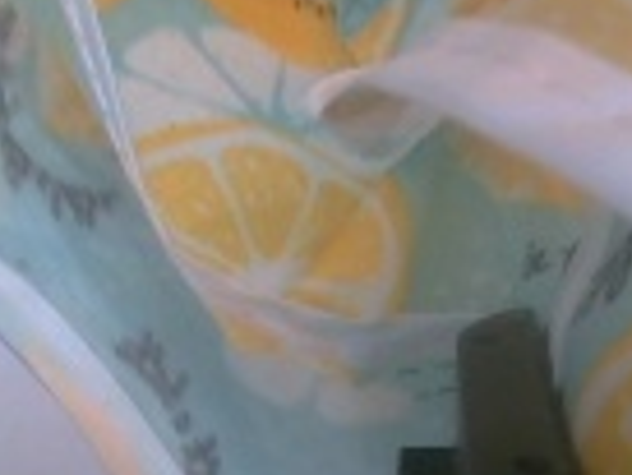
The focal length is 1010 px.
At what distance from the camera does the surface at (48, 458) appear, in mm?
138
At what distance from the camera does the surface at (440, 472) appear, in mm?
90
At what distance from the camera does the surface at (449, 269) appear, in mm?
118
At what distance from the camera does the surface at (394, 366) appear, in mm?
114
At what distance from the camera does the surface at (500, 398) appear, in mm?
86
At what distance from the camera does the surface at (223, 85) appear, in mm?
142
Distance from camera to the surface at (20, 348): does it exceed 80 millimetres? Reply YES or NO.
YES
